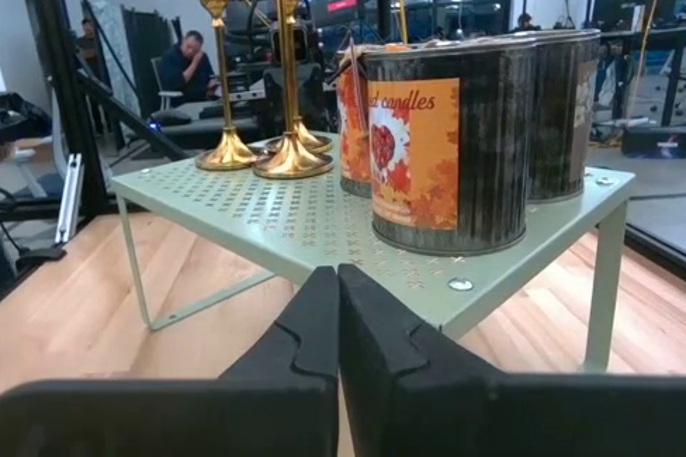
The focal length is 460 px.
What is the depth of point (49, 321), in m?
0.47
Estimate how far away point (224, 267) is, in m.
0.56
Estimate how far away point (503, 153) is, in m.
0.17
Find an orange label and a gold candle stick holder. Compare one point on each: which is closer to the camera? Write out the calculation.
Orange label: at (413, 106), depth ~ 17.1 cm
Gold candle stick holder: at (232, 156), depth ~ 39.2 cm
Depths: 17.1 < 39.2
Closer to the camera: orange label
